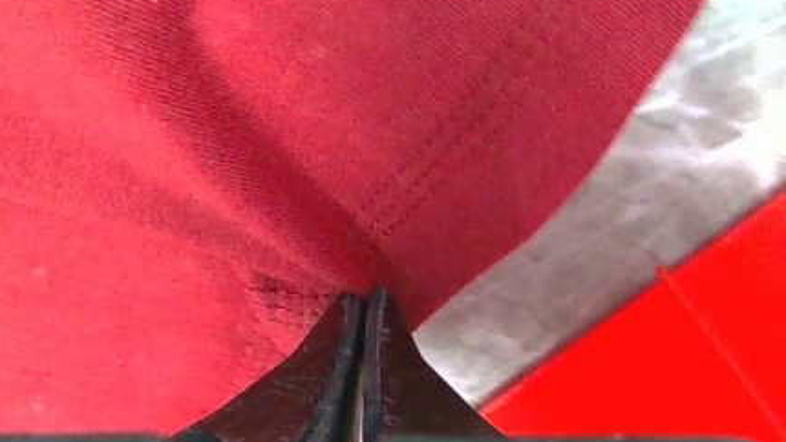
For the fabric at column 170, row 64, what's the left/right correction for the gripper?
Answer:
Roughly 2.9 centimeters left for the fabric.
Forward gap along the gripper's axis between gripper tips and the fabric?
Answer:
Close to 0.7 centimeters.
